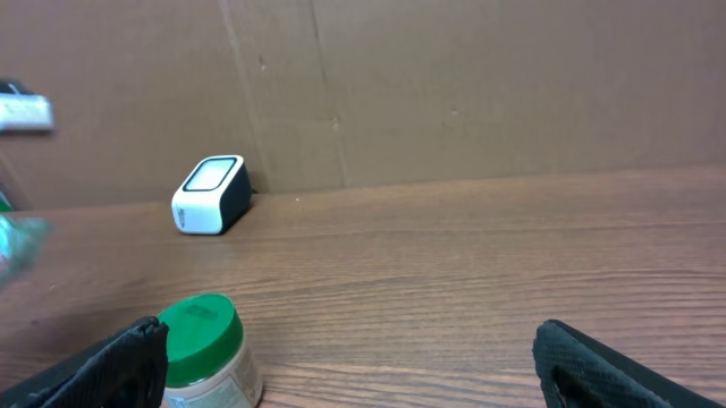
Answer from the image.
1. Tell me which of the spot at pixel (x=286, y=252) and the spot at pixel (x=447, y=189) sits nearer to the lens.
The spot at pixel (x=286, y=252) is in front.
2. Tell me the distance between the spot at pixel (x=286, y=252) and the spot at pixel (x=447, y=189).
It's about 27.5 cm.
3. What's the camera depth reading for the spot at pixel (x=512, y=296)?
Looks like 36.0 cm.
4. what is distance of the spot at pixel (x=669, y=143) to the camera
54.4 cm from the camera.
